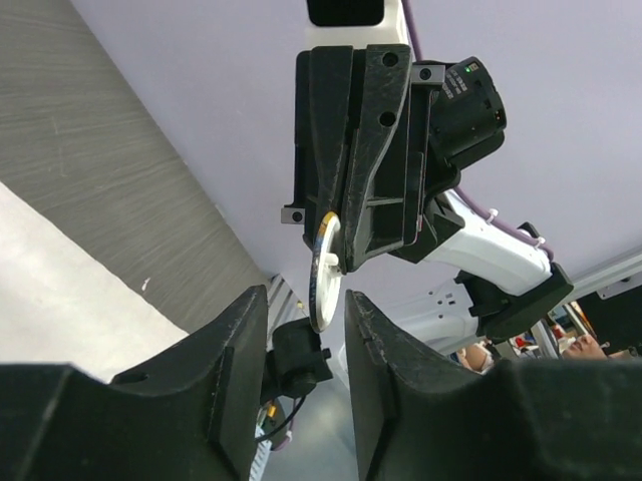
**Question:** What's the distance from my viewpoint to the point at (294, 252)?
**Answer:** About 87.4 cm from the camera.

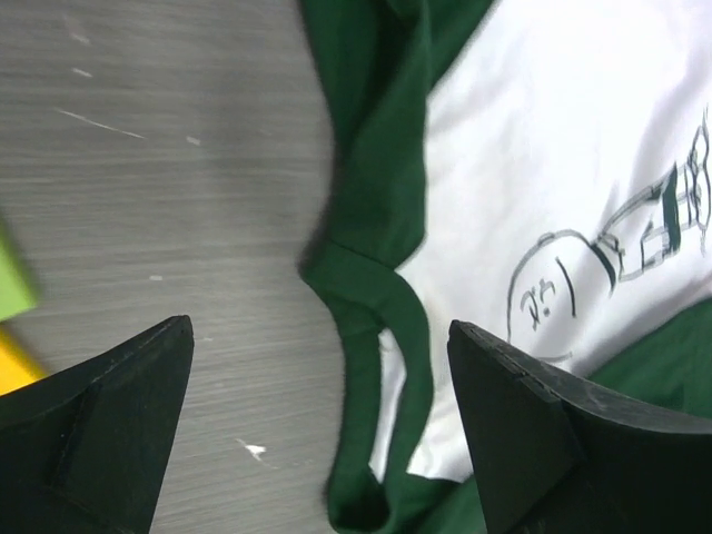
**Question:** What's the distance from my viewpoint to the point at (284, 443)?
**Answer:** About 30.2 cm from the camera.

